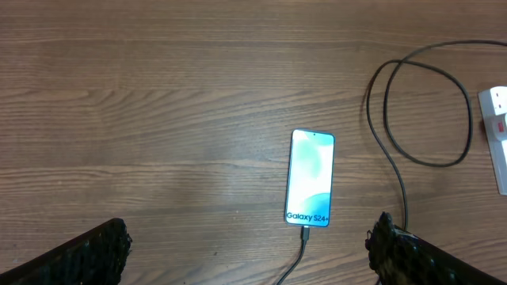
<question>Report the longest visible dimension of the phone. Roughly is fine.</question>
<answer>16 cm</answer>
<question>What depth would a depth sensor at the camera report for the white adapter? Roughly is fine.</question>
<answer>49 cm</answer>
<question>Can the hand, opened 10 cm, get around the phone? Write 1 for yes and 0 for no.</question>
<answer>1</answer>
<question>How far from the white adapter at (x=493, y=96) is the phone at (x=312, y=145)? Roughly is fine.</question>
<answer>37 cm</answer>
